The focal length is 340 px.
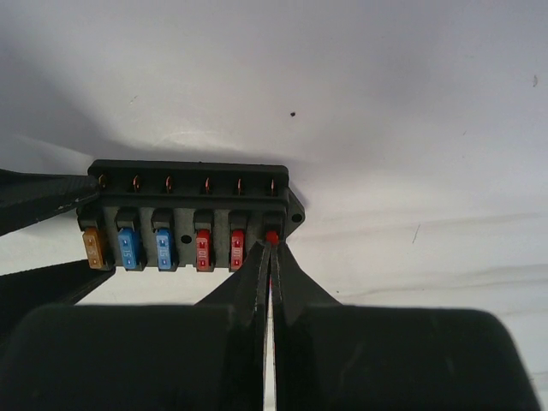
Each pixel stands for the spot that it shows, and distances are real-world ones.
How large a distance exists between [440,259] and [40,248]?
23.6 centimetres

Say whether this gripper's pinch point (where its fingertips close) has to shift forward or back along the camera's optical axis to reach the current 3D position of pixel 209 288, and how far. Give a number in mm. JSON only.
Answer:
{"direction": "forward", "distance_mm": 62}

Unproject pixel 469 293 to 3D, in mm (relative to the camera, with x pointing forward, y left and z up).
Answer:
(224, -130, -57)

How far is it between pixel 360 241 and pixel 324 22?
0.382 feet

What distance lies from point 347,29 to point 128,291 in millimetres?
190

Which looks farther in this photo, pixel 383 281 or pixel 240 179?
pixel 383 281

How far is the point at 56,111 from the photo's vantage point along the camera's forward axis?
148 millimetres

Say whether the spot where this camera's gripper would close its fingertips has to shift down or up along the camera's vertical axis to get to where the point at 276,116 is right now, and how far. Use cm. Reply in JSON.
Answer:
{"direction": "up", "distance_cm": 6.0}

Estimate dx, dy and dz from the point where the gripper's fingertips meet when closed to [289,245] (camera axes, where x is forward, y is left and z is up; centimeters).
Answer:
(4.6, -1.3, -0.4)

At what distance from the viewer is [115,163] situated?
0.503 ft

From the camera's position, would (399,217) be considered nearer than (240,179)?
No

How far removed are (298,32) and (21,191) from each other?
121 mm

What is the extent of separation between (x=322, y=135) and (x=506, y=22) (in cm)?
8.6

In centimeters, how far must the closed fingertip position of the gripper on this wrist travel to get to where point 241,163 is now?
4.4

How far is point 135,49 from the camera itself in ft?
0.445

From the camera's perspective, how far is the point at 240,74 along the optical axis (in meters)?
0.143

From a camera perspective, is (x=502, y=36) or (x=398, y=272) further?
(x=398, y=272)

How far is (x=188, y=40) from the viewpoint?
0.135 meters

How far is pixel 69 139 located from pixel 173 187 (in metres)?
0.055

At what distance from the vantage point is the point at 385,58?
141 mm

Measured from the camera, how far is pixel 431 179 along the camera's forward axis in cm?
17.5

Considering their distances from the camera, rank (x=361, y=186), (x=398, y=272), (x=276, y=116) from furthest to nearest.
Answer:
(x=398, y=272) > (x=361, y=186) > (x=276, y=116)

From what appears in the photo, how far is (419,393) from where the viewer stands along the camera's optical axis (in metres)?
0.029

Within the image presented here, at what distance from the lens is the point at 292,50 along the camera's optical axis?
13.9 centimetres

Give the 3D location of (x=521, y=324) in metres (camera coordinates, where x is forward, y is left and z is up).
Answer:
(0.245, -0.180, -0.086)

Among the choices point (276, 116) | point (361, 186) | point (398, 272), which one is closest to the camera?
point (276, 116)

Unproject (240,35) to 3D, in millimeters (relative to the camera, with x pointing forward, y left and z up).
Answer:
(134, 15, 69)
